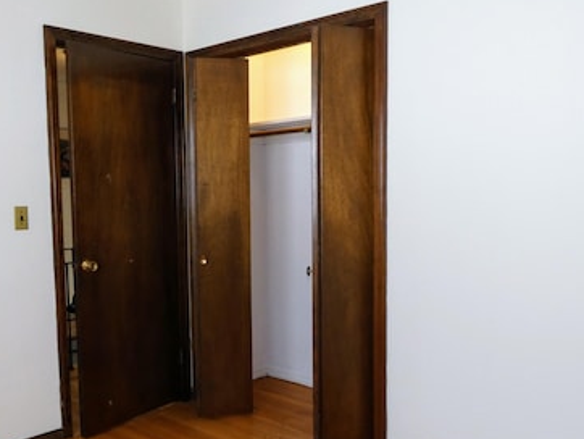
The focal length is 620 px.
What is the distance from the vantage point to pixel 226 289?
3.41 m

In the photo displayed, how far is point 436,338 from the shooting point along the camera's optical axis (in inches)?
106

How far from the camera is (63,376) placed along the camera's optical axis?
3039mm

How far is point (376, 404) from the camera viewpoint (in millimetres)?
2863

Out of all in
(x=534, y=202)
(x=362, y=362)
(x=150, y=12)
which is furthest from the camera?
(x=150, y=12)

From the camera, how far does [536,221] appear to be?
2.44 metres

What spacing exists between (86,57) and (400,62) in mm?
1549

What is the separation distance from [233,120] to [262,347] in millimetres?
1635

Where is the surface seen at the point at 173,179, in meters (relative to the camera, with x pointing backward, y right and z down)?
(-3.59, -0.70, -0.23)

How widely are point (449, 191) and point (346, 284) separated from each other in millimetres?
625

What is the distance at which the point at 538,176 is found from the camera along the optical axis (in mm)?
2433

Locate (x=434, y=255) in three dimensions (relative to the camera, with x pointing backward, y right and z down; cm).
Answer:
(-269, 59, 16)

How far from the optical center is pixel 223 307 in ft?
11.2

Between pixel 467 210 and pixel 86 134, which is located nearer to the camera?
pixel 467 210

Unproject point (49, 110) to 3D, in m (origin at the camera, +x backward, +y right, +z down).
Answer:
(-2.99, -1.21, -0.54)

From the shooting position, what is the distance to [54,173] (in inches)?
118

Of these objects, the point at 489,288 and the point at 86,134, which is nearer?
the point at 489,288

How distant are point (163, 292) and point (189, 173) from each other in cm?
71

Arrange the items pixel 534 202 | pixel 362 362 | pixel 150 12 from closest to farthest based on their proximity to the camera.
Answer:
pixel 534 202, pixel 362 362, pixel 150 12

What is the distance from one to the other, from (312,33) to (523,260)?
1.31 metres

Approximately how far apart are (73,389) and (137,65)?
2022mm

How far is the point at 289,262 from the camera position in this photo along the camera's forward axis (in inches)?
159
